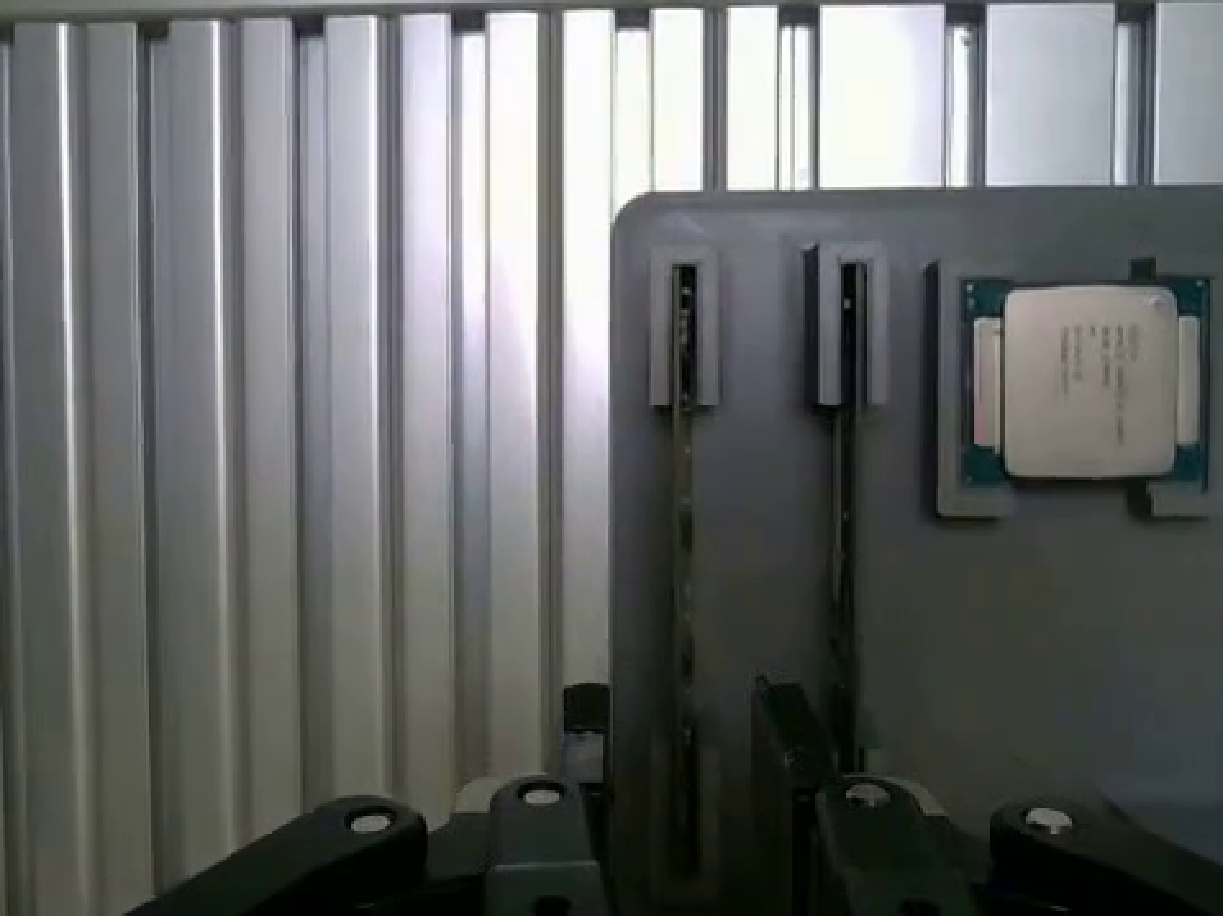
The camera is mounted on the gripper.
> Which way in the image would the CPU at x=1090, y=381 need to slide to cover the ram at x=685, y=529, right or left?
Left
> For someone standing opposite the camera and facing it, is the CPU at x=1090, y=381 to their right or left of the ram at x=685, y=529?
Left
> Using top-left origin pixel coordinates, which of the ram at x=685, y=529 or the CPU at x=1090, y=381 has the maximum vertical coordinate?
The ram
